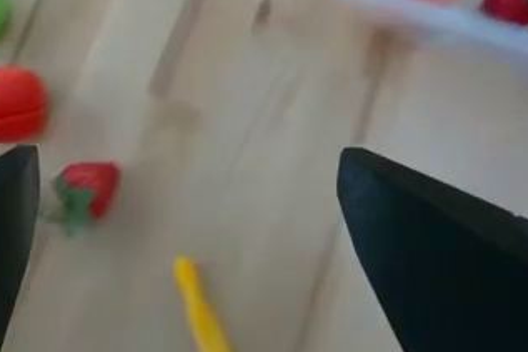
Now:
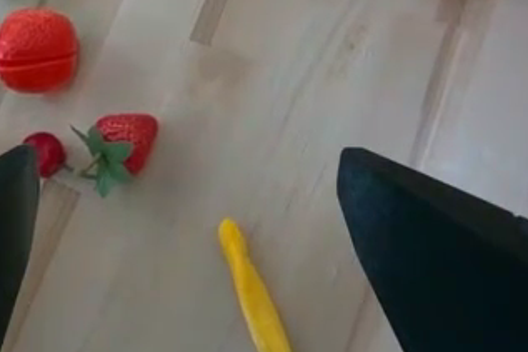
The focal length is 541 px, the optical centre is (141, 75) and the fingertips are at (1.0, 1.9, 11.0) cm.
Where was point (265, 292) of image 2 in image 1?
[216, 322]
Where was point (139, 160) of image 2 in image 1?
[101, 205]
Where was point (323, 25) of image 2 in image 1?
[265, 79]
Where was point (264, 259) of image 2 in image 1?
[215, 293]
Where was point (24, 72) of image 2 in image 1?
out of view
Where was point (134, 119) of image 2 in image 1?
[97, 167]
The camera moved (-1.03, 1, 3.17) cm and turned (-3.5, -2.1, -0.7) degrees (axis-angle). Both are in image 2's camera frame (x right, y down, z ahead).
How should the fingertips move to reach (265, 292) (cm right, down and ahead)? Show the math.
In image 1: (216, 322)
Lens distortion: small
Without the rotation = (216, 322) rotated by (3.5, 2.1, 0.7) degrees = (231, 285)
Disparity in x = 231 - 265 = -34 px
Pixels from centre = 231 - 141 = 90 px
Depth = (focal length * move right - pixels from centre * move ahead) / disparity = (541 * (-1.03) - 90 * 3.17) / (-34) = (-557.23 - 285.3) / (-34) = -842.53 / (-34) = 24.8 cm
Right of the camera = (x - centre x) * depth / focal length = (265 - 141) * 24.8 / 541 = 5.7 cm
Down from the camera = (y - centre y) * depth / focal length = (292 - 75) * 24.8 / 541 = 9.9 cm
Offset = (right, down, depth) - fingertips = (5.7, 9.9, 24.8) - (1.0, 1.9, 11.0) = (4.7, 8.0, 13.8) cm
Is that point where the fingertips would close? no
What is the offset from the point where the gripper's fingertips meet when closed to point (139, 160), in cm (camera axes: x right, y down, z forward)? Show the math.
In image 1: (101, 205)
Lens distortion: small
Without the rotation = (101, 205) rotated by (3.5, 2.1, 0.7) degrees = (120, 170)
Disparity in x = 120 - 139 = -19 px
Pixels from centre = 120 - 141 = -21 px
Depth = (focal length * move right - pixels from centre * move ahead) / disparity = (541 * (-1.03) - (-21) * 3.17) / (-19) = (-557.23 - (-66.57)) / (-19) = -490.66 / (-19) = 25.8 cm
Right of the camera = (x - centre x) * depth / focal length = (139 - 141) * 25.8 / 541 = -0.1 cm
Down from the camera = (y - centre y) * depth / focal length = (160 - 75) * 25.8 / 541 = 4.1 cm
Offset = (right, down, depth) - fingertips = (-0.1, 4.1, 25.8) - (1.0, 1.9, 11.0) = (-1.1, 2.2, 14.8) cm
Is that point where the fingertips would close? no
